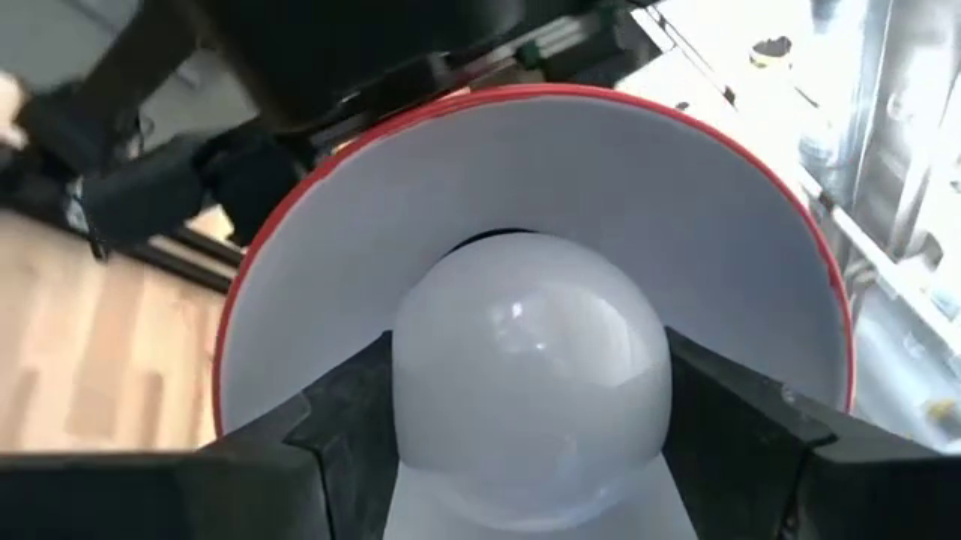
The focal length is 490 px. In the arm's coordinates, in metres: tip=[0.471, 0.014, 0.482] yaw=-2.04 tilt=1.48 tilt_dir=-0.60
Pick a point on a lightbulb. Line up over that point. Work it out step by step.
Lightbulb: at (529, 372)
Going straight down, the gripper lands at: (526, 351)
Offset right in the picture ≈ -0.016 m
Offset up in the picture ≈ -0.027 m
Picture right, in the arm's axes = (cos(yaw), sin(yaw)) = (cos(-2.04), sin(-2.04)) = (-0.452, -0.892)
Picture up, in the arm's axes = (-sin(yaw), cos(yaw)) = (0.892, -0.452)
Move = offset right × picture right + offset up × picture up = -0.016 × (-0.452, -0.892) + (-0.027) × (0.892, -0.452) = (-0.017, 0.026) m
New position = tip + move = (0.471, 0.014) + (-0.017, 0.026) = (0.454, 0.040) m
Length of the move = √((-0.017)² + 0.026²) = 0.031 m
Lined up before the move (within 0.02 m)? 0.031 ≥ 0.02, so no
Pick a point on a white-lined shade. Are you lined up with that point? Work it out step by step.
White-lined shade: at (524, 195)
Going straight down, the gripper lands at: (526, 351)
Offset right in the picture ≈ -0.029 m
Offset up in the picture ≈ 0.007 m
Picture right, in the arm's axes = (cos(yaw), sin(yaw)) = (cos(-2.04), sin(-2.04)) = (-0.452, -0.892)
Picture up, in the arm's axes = (-sin(yaw), cos(yaw)) = (0.892, -0.452)
Move = offset right × picture right + offset up × picture up = -0.029 × (-0.452, -0.892) + 0.007 × (0.892, -0.452) = (0.019, 0.023) m
New position = tip + move = (0.471, 0.014) + (0.019, 0.023) = (0.490, 0.037) m
Length of the move = √(0.019² + 0.023²) = 0.030 m
Lined up (within 0.02 m)? 0.030 ≥ 0.02, so no
